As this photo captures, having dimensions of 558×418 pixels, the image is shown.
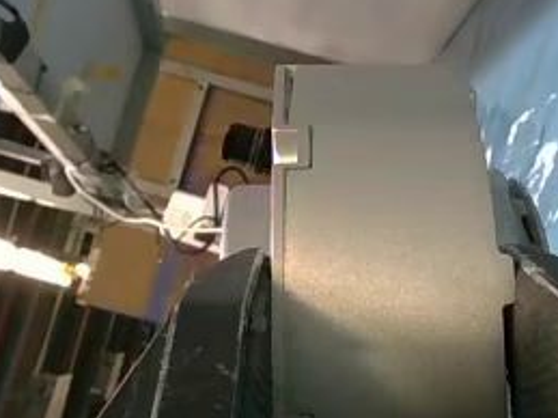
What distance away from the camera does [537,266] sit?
0.085 metres

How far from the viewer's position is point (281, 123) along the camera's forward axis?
103 millimetres

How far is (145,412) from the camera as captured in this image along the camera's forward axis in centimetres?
6.8

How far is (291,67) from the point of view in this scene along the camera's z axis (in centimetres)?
11.4

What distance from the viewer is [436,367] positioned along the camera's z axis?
89 millimetres

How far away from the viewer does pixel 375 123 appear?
0.337ft

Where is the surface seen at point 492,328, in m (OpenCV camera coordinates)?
(0.022, 0.012, 0.089)

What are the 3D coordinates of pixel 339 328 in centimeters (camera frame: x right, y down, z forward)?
(0.6, 1.3, 9.0)

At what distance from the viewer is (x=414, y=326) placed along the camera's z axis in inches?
3.51

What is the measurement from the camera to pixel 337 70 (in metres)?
0.113

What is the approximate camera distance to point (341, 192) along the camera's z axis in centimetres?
9.5

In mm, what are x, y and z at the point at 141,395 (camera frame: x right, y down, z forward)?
(-11, 15, 70)
